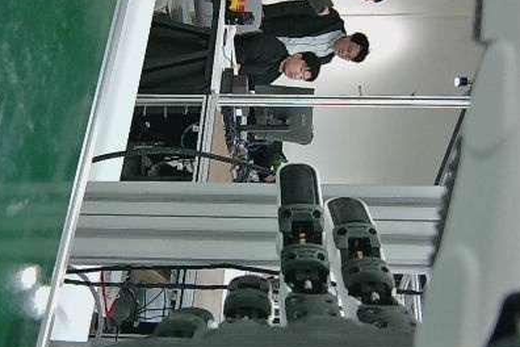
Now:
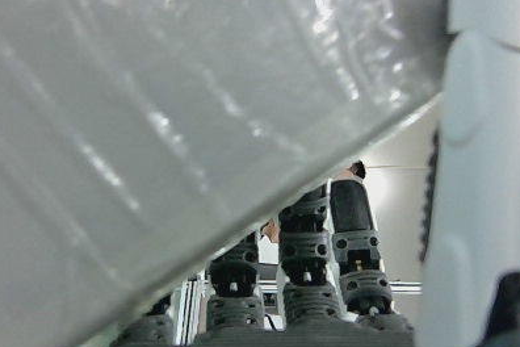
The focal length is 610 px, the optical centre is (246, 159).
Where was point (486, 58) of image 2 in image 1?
moved
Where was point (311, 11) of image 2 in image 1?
out of view
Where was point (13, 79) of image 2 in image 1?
out of view
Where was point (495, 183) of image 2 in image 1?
moved
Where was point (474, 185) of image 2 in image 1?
moved
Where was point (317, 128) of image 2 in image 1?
out of view
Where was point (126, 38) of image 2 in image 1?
out of view
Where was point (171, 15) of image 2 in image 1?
out of view
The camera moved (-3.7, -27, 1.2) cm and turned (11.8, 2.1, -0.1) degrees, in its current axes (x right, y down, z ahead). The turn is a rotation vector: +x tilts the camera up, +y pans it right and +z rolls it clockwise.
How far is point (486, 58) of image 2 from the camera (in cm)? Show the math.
In image 1: it moved, so can't triangulate
Depth: about 7.7 cm
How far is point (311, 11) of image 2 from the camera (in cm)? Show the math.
In image 1: out of view, so can't triangulate
Depth: about 11.4 cm
